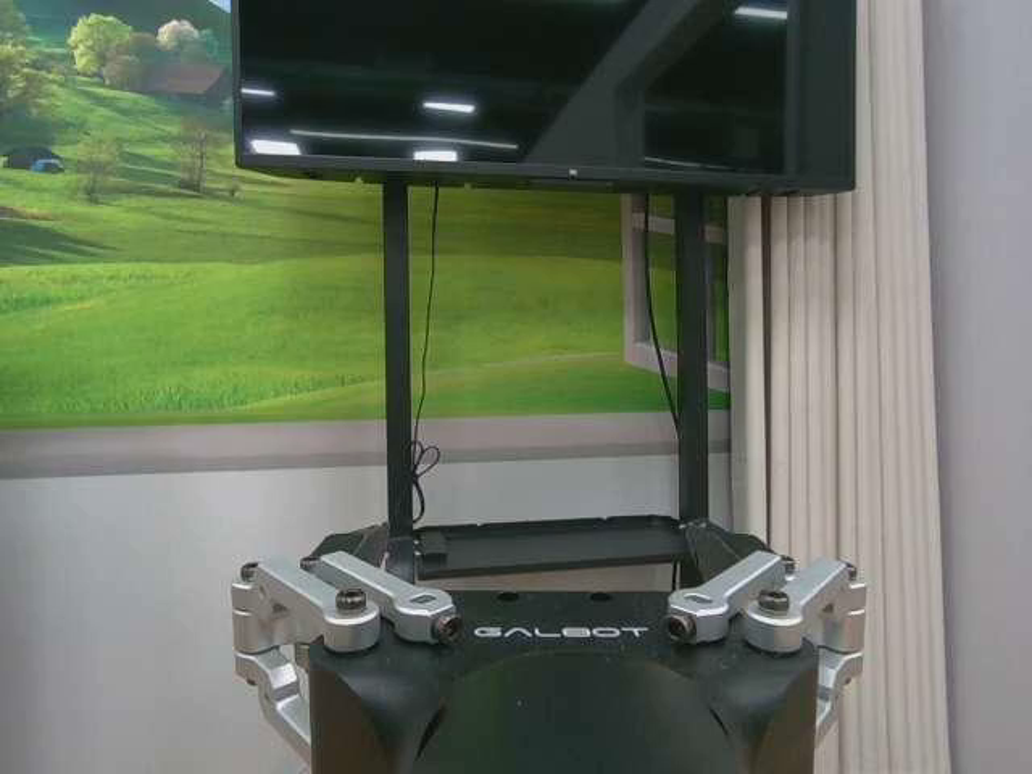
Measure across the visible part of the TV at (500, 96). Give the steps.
True size ≈ 93.9 cm
Endpoints: (236, 96), (853, 96)
Apparent size = 853 - 236 = 617 px
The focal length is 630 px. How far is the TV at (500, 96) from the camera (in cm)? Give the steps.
Depth = focal length × true size / apparent size = 630 × 93.9 / 617 = 95.9 cm
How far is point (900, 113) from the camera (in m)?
1.12
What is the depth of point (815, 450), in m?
1.11
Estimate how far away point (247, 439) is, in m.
1.12
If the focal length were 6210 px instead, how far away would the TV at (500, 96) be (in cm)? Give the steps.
Depth = focal length × true size / apparent size = 6210 × 93.9 / 617 = 945.1 cm
